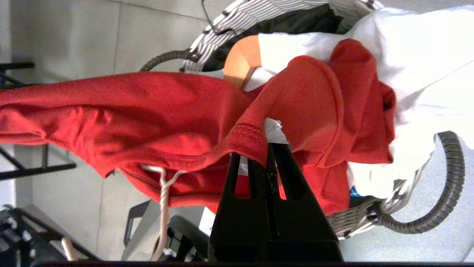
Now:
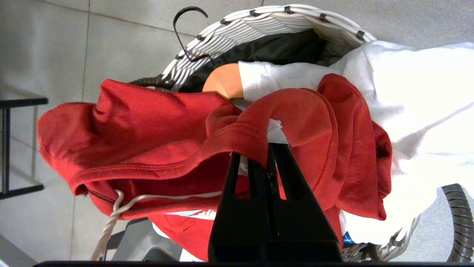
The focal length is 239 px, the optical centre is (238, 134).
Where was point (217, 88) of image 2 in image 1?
[238, 60]
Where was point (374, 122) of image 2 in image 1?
[381, 81]
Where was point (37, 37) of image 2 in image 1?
[74, 26]
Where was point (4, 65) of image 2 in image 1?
[45, 52]
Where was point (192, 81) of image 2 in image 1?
[216, 56]
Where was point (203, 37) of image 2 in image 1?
[228, 12]
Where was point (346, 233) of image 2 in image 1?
[352, 187]
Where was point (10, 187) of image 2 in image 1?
[48, 164]
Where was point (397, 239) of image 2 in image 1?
[400, 193]
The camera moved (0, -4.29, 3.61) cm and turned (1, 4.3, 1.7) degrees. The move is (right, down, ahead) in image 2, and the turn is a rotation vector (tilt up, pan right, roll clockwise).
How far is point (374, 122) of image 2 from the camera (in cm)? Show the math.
In image 1: (381, 81)
Lens distortion: small
Corrected for the turn = (381, 81) rotated by (-1, -4.3, -1.7) degrees = (356, 84)
Parallax in y = 84 - 122 = -38 px
Pixels from centre = 84 - 134 = -50 px
Depth = (focal length × move down - pixels from centre × move ahead) / parallax = (239 × (-4.29) - (-50) × 3.61) / (-38) = (-1025.31 - (-180.5)) / (-38) = -844.81 / (-38) = 22.2 cm
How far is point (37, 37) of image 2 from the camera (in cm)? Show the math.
In image 1: (74, 26)
Lens distortion: small
Corrected for the turn = (74, 26) rotated by (-1, -4.3, -1.7) degrees = (44, 30)
Parallax in x = 44 - 37 = 7 px, too small to triangulate
Estimated depth ≈ 93.0 cm
